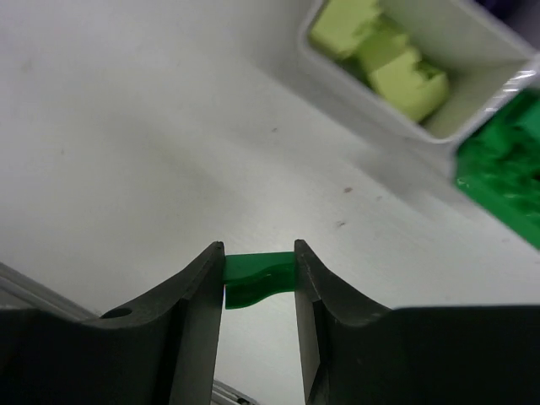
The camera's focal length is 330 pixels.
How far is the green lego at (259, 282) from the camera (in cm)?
14.0
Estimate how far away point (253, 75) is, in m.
0.23
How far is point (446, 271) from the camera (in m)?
0.26
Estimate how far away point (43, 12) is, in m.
0.23
